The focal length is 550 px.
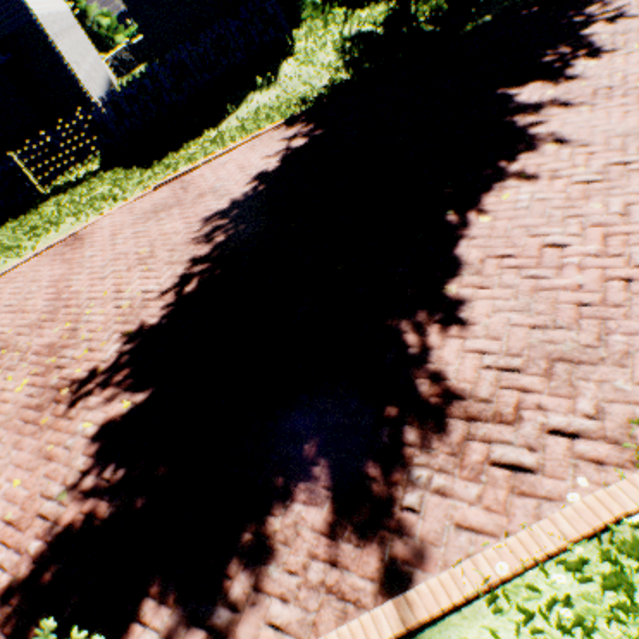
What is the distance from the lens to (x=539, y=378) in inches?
164

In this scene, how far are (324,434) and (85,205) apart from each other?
10.2 m

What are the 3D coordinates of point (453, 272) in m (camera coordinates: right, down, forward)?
(1.27, -0.46, 5.48)

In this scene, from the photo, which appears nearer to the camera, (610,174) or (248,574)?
(248,574)

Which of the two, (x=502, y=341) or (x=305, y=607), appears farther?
(x=502, y=341)

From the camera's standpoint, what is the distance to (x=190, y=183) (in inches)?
420

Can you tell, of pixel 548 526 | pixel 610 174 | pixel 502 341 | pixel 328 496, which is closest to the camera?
pixel 548 526

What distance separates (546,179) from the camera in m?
6.29

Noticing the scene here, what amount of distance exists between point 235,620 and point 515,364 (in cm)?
269

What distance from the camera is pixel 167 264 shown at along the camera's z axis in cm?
804

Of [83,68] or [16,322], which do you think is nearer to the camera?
[16,322]

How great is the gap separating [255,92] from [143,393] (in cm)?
1037

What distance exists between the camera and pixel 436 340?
4831 millimetres

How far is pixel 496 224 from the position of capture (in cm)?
591

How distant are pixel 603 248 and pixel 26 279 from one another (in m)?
9.52

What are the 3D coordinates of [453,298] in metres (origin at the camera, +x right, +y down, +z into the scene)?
(1.20, -0.20, 5.18)

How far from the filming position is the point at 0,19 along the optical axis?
14.6 metres

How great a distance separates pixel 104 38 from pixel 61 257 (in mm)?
33228

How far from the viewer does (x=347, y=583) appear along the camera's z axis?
11.2 ft

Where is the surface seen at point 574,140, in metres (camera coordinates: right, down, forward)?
(2.97, -2.13, 6.80)

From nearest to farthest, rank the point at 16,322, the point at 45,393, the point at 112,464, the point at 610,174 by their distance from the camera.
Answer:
the point at 112,464 → the point at 610,174 → the point at 45,393 → the point at 16,322

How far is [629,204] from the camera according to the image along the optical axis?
5.47 meters

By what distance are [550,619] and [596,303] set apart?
2.52 meters
